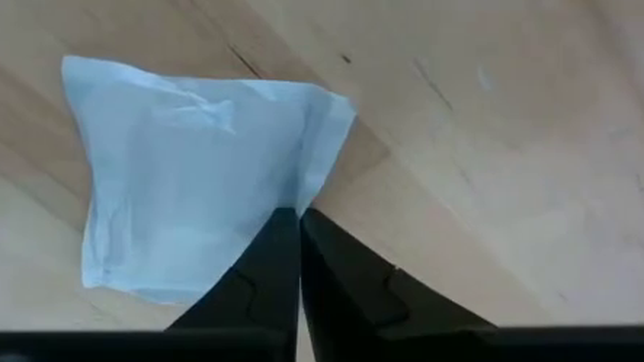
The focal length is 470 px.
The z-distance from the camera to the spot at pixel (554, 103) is 8 centimetres.
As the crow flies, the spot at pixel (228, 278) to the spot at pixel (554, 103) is 6 centimetres.
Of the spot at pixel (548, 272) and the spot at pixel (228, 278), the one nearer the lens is the spot at pixel (228, 278).
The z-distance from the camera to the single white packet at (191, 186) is 9 centimetres.
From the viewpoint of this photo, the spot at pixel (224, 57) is 8 centimetres away.
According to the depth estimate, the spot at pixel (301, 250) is 9 centimetres from the camera.
